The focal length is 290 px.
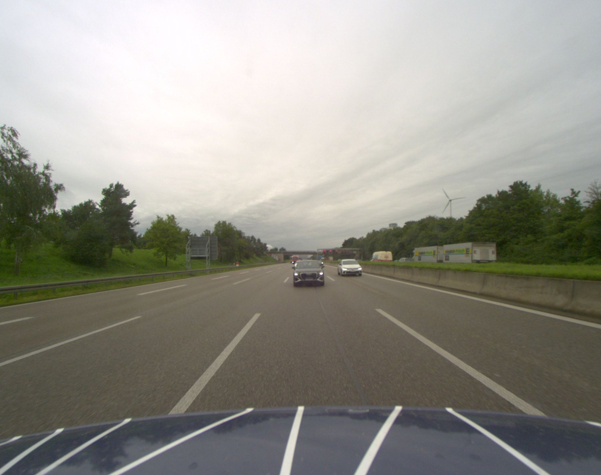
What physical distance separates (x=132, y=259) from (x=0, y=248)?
21774 millimetres

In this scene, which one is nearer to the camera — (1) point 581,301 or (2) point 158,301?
(1) point 581,301

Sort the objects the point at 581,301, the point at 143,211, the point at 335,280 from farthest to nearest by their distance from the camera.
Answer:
the point at 143,211
the point at 335,280
the point at 581,301

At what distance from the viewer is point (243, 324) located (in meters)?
7.46

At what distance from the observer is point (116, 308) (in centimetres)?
1112

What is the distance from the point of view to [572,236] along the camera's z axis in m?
43.6

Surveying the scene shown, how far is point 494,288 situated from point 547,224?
170 ft

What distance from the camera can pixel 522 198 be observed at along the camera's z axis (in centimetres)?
5443

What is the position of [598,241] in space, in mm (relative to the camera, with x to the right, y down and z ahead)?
(36998, 633, 35747)

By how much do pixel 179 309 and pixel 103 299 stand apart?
6.65 meters

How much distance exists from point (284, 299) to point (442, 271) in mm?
8014

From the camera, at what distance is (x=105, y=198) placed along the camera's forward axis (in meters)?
38.9

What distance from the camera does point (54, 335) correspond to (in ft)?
23.0

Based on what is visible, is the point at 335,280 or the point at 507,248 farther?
the point at 507,248

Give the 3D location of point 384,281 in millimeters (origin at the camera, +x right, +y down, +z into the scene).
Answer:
(5516, 2934, 18803)

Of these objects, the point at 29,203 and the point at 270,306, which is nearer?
the point at 270,306

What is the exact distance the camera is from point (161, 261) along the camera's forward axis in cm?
5257

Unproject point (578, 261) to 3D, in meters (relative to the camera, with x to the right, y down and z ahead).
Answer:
(37.27, 3.31, 38.41)

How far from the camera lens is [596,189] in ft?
129

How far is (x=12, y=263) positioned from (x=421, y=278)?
114 feet

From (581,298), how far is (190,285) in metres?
21.2

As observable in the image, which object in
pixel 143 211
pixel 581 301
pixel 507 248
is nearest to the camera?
pixel 581 301

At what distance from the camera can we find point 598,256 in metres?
35.9
